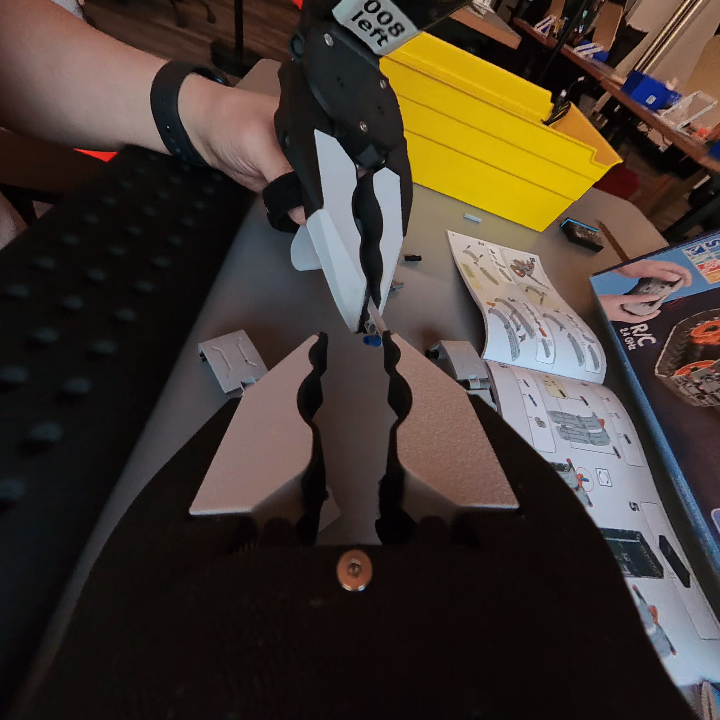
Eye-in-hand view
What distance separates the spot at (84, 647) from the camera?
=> 4.5 cm, roughly.
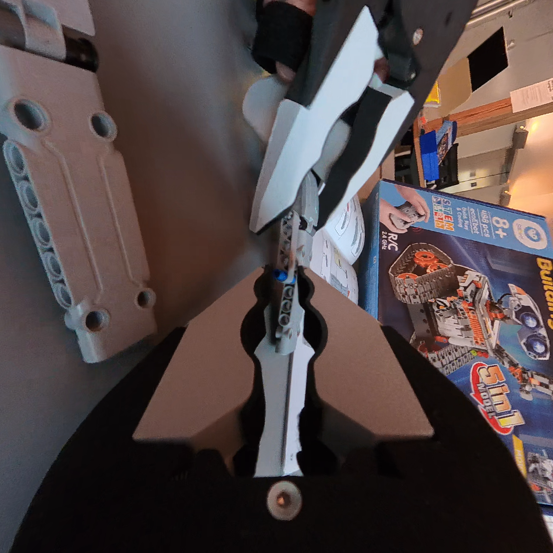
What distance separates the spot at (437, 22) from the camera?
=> 14.1 cm, roughly.
